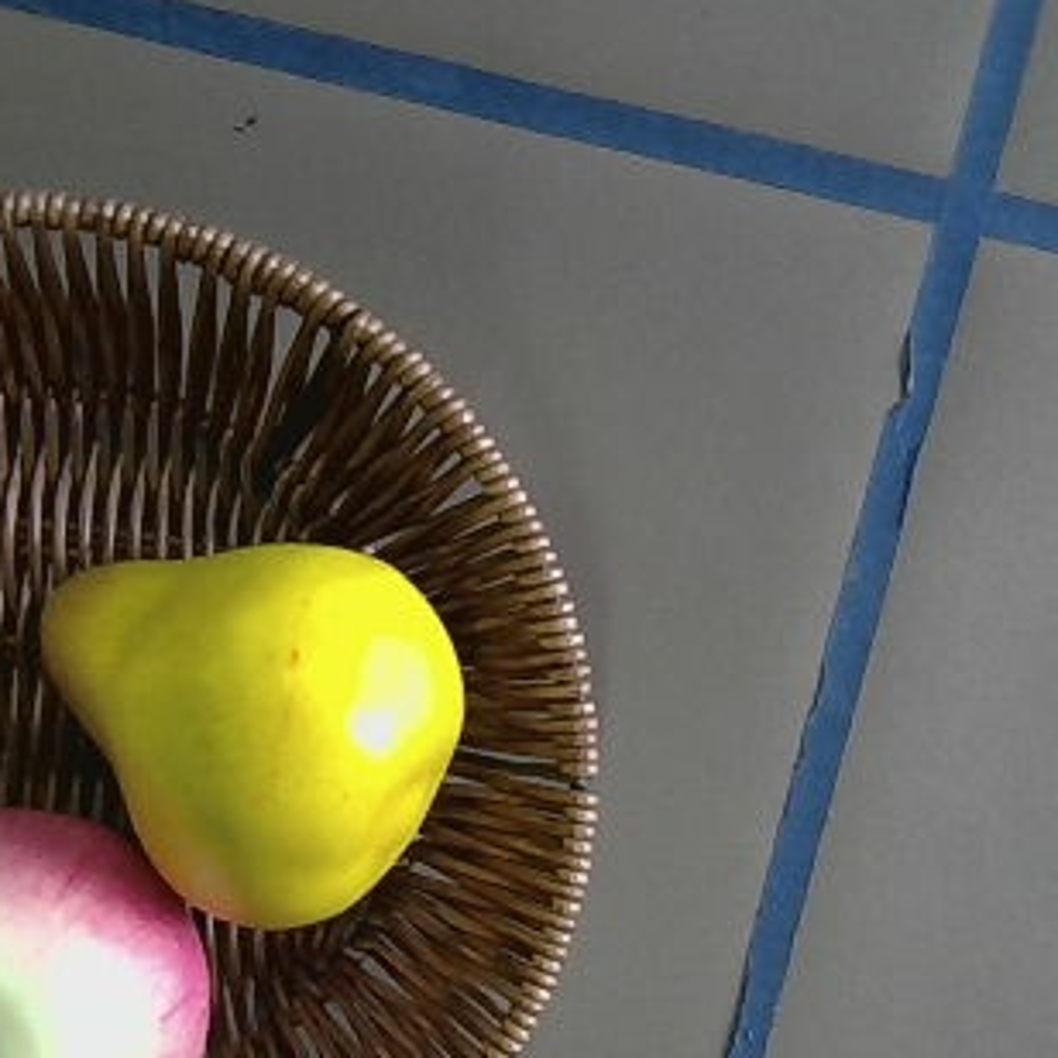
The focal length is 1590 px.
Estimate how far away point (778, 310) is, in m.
0.353
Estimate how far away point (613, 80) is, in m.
0.348
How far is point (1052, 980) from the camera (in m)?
0.372
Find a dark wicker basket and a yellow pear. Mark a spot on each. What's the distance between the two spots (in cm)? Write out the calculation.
Dark wicker basket: at (53, 383), depth: about 34.8 cm
Yellow pear: at (269, 692), depth: about 28.6 cm
Offset across the image: about 8.9 cm
Depth offset = 34.8 - 28.6 = 6.2 cm
Straight-line distance = sqrt(offset across the image^2 + depth offset^2) = sqrt(8.9^2 + 6.2^2) = 10.8 cm
